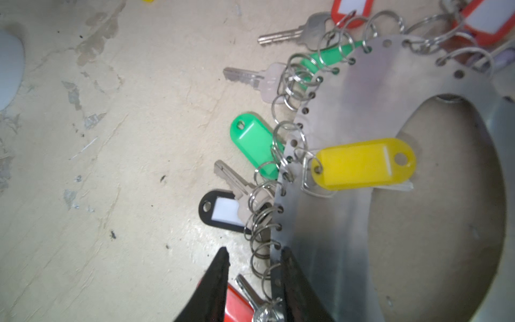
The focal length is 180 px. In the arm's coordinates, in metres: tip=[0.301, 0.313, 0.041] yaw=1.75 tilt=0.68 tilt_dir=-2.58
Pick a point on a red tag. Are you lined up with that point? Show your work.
Red tag: at (337, 15)
Going straight down, the gripper lands at: (263, 248)
Offset right in the image ≈ 0.052 m
Offset up in the image ≈ 0.136 m
Image right, in the arm's axes = (cos(yaw), sin(yaw)) = (cos(1.75), sin(1.75)) = (-0.178, 0.984)
Image up, in the arm's axes = (-sin(yaw), cos(yaw)) = (-0.984, -0.178)
Move = offset right × image right + offset up × image up = 0.052 × (-0.178, 0.984) + 0.136 × (-0.984, -0.178) = (-0.143, 0.027) m
Target = tip + move = (0.301, 0.313) + (-0.143, 0.027) = (0.158, 0.340) m
Length of the move = √((-0.143)² + 0.027²) = 0.146 m
Lined up (within 0.02 m)? 0.146 ≥ 0.02, so no
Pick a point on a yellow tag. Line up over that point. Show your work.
Yellow tag: at (376, 162)
Going straight down, the gripper lands at: (263, 248)
Offset right in the image ≈ 0.063 m
Offset up in the image ≈ 0.047 m
Image right, in the arm's axes = (cos(yaw), sin(yaw)) = (cos(1.75), sin(1.75)) = (-0.178, 0.984)
Image up, in the arm's axes = (-sin(yaw), cos(yaw)) = (-0.984, -0.178)
Move = offset right × image right + offset up × image up = 0.063 × (-0.178, 0.984) + 0.047 × (-0.984, -0.178) = (-0.057, 0.054) m
Target = tip + move = (0.301, 0.313) + (-0.057, 0.054) = (0.244, 0.367) m
Length of the move = √((-0.057)² + 0.054²) = 0.079 m
Lined up to begin with (within 0.02 m)? 0.079 ≥ 0.02, so no
